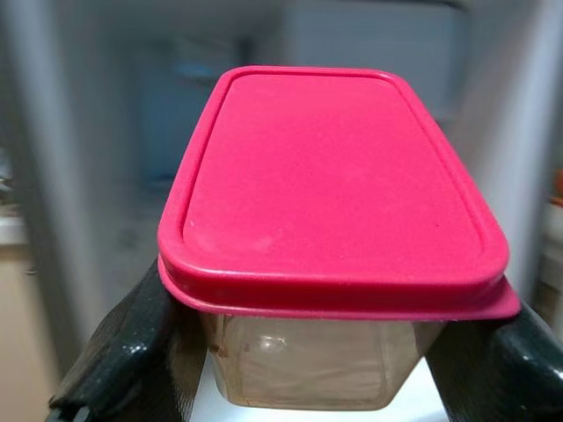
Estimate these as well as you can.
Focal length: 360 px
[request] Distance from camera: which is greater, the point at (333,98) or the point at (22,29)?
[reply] the point at (22,29)
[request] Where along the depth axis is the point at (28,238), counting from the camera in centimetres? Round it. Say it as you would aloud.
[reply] twenty-two centimetres
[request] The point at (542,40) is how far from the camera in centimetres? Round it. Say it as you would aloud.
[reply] twenty-six centimetres
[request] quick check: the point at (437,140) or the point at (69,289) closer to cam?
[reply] the point at (437,140)
